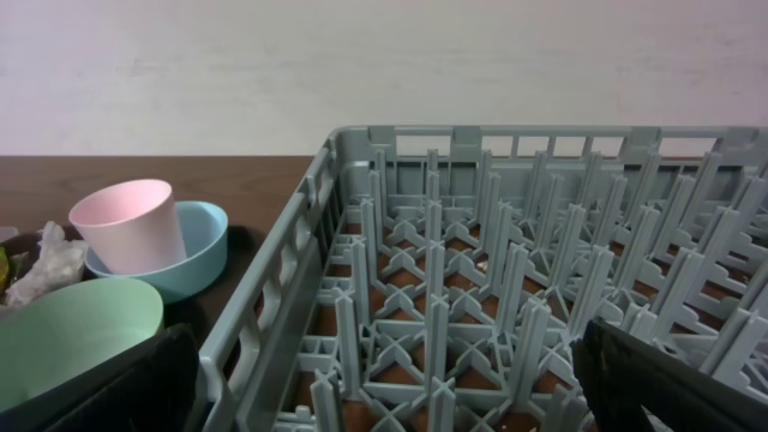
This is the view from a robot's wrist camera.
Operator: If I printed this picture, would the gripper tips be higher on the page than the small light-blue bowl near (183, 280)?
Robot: No.
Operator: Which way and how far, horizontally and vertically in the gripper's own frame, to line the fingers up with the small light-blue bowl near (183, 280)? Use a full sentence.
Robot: It's 6.8 inches left and 4.7 inches down in the gripper's frame.
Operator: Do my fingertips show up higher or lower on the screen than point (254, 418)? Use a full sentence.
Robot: The fingertips are higher in the frame.
